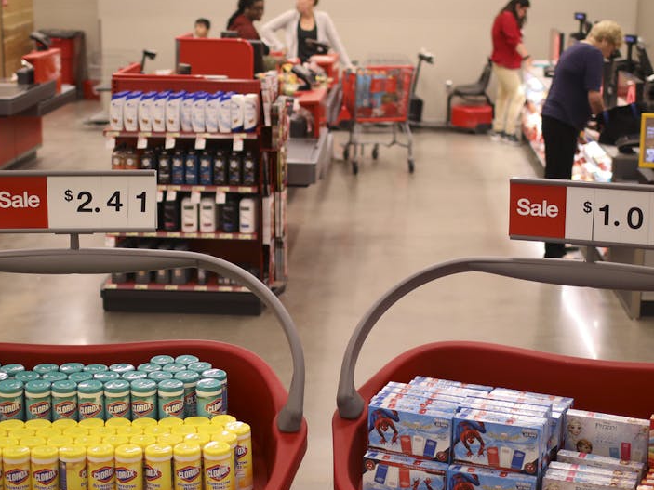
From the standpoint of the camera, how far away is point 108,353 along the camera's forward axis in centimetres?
487

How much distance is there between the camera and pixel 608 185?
168 inches

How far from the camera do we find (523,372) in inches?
193

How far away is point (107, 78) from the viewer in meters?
16.8

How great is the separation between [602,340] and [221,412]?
3644mm

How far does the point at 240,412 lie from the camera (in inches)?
187

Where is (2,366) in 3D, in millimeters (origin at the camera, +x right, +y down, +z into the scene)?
(-1196, 449, 4747)

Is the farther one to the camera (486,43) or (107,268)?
(486,43)

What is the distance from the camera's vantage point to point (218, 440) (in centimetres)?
411

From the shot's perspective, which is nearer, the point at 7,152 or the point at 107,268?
the point at 107,268

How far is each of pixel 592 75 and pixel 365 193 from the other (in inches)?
129

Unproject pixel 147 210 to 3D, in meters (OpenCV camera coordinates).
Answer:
(-0.65, -0.12, 4.67)

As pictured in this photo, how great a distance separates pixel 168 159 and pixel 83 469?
438 centimetres

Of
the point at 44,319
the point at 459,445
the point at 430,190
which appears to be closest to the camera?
the point at 459,445

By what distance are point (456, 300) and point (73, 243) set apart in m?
4.12

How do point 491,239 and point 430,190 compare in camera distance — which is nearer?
point 491,239

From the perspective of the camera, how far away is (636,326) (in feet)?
25.9

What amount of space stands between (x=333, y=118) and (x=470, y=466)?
9074 millimetres

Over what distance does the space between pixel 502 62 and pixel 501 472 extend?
11.4 m

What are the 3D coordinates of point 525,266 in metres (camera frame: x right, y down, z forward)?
(0.63, 0.07, 4.12)

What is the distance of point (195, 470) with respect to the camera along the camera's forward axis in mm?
4009

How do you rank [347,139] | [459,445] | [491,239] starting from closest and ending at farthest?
[459,445], [491,239], [347,139]

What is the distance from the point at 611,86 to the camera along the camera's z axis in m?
11.2
